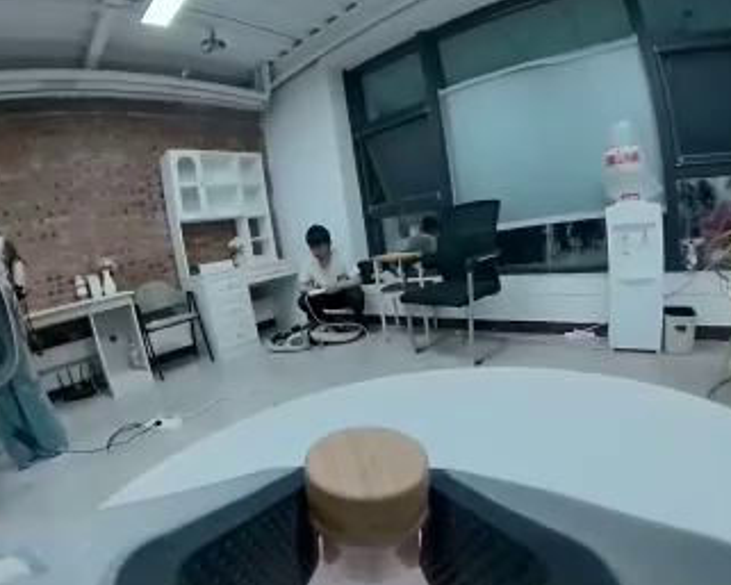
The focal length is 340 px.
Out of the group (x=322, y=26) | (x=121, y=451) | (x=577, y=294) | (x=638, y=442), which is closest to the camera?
(x=638, y=442)

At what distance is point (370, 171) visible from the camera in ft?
11.022

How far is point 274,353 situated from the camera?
9.217 feet

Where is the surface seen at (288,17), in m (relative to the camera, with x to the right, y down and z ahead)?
(-0.696, -2.443, 2.567)

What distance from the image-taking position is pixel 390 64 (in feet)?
9.824

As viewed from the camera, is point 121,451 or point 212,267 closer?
point 121,451

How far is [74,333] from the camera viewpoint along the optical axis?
2368 mm

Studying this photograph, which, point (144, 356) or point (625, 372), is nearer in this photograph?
point (625, 372)

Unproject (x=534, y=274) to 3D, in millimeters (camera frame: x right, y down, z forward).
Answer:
(1276, -143, 2448)

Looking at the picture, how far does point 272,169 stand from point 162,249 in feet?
4.975

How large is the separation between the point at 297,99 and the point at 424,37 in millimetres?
1437

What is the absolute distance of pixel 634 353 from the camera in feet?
5.443

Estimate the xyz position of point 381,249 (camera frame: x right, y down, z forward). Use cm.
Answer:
(16.1, -44.5, 350.0)

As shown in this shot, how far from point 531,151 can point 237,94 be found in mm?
2852

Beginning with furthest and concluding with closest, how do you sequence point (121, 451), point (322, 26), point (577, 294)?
point (322, 26) → point (577, 294) → point (121, 451)

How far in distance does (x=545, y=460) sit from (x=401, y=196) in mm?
3147

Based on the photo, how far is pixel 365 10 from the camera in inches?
99.13

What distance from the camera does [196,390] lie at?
7.316 ft

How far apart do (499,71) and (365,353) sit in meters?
2.457

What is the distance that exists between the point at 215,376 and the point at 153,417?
63.5cm

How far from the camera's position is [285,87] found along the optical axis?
3.408m

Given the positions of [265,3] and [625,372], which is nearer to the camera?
[625,372]

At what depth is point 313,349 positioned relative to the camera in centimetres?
278.6
